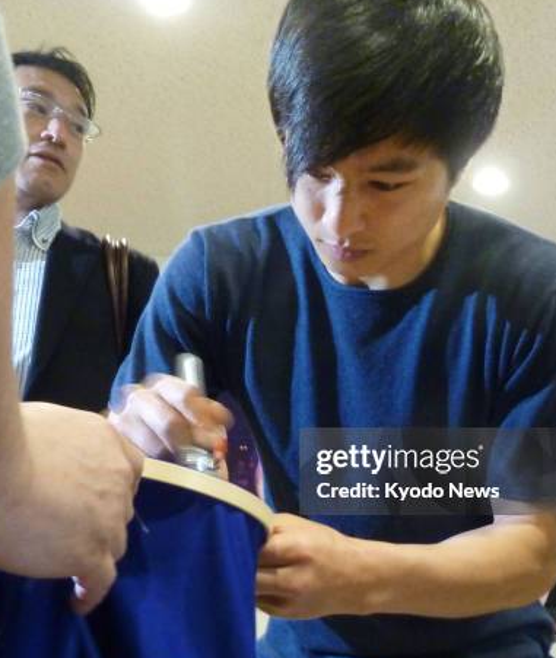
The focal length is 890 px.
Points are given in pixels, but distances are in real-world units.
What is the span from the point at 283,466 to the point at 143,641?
340 millimetres

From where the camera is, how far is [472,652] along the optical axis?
26.7 inches

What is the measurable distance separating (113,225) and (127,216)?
0.05 metres

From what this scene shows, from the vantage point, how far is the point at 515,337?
27.2 inches

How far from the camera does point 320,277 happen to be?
0.74 m

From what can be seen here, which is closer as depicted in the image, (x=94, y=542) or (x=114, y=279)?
(x=94, y=542)

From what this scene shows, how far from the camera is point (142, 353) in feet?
2.42

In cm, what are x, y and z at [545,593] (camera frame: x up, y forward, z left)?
(-21, 70, -21)

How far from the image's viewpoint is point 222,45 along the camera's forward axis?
71.5 inches

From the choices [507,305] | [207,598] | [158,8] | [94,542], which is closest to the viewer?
[94,542]

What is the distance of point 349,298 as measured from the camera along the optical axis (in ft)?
2.36

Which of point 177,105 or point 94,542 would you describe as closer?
point 94,542

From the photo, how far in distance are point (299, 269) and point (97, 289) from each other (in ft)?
1.03

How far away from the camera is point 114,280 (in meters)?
0.96

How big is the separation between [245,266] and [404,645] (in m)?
0.32

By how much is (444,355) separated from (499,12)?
1225 millimetres

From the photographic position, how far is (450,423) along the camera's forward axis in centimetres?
72

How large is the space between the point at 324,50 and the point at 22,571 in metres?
0.41

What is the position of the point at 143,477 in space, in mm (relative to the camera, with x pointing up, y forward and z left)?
(-72, 434, 65)

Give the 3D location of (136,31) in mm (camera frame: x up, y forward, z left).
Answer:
(597, 1785, 284)

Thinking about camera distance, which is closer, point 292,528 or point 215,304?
point 292,528

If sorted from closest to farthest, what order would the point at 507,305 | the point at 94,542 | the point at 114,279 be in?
the point at 94,542 → the point at 507,305 → the point at 114,279

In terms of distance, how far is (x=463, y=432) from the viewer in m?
0.72
